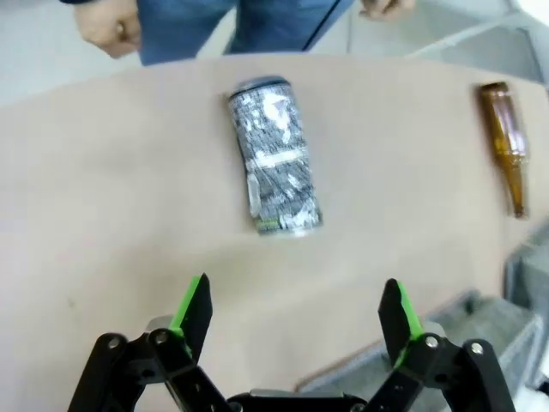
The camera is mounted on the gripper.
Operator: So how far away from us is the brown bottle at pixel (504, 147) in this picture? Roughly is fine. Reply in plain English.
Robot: Depth: 13 in.
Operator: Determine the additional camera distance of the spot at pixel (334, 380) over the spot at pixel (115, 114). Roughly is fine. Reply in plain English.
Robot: Around 2 in deeper.
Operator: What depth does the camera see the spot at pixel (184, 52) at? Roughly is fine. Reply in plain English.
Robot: I'd estimate 19 in.
